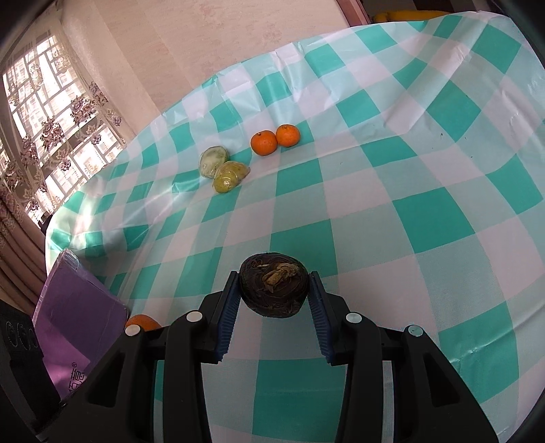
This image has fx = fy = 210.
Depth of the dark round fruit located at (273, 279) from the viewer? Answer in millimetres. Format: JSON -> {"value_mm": 109}
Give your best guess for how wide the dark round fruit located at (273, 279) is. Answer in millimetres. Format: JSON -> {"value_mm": 38}
